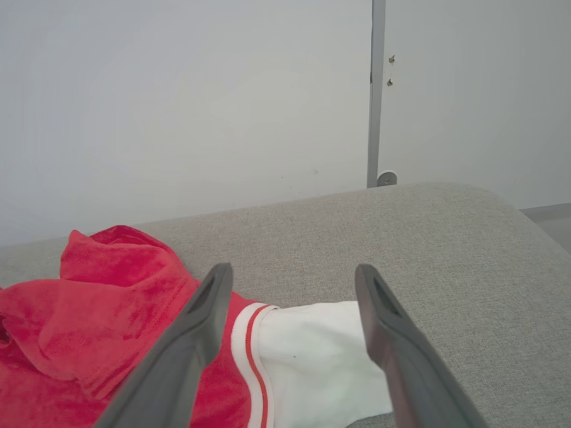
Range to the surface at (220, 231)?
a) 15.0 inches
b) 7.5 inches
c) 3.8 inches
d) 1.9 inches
a
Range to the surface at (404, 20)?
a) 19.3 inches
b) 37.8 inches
a
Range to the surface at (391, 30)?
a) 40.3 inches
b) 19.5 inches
b
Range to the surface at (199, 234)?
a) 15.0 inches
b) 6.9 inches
a
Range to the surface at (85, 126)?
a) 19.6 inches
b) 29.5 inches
a
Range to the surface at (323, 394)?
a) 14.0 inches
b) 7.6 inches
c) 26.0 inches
b
